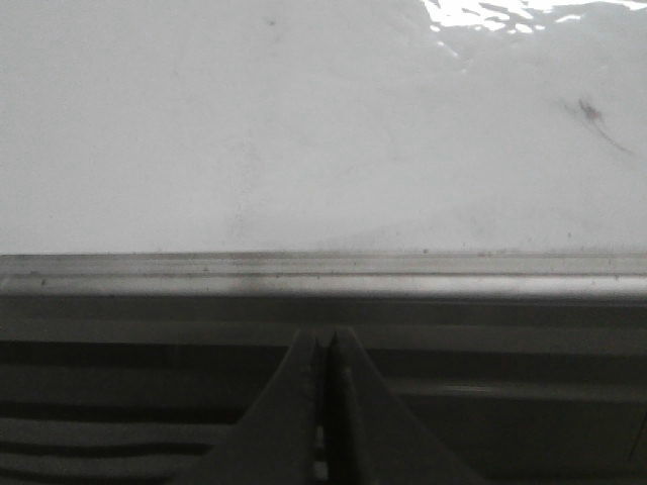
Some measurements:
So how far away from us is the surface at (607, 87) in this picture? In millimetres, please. 201 millimetres.
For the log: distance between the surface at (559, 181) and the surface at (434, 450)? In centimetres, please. 16 centimetres.
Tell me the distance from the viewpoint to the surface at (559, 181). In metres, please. 0.20 metres.
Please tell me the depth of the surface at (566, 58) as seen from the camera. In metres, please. 0.20 metres.
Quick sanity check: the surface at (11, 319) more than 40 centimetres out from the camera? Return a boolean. False
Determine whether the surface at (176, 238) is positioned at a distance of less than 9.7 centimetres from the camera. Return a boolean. False
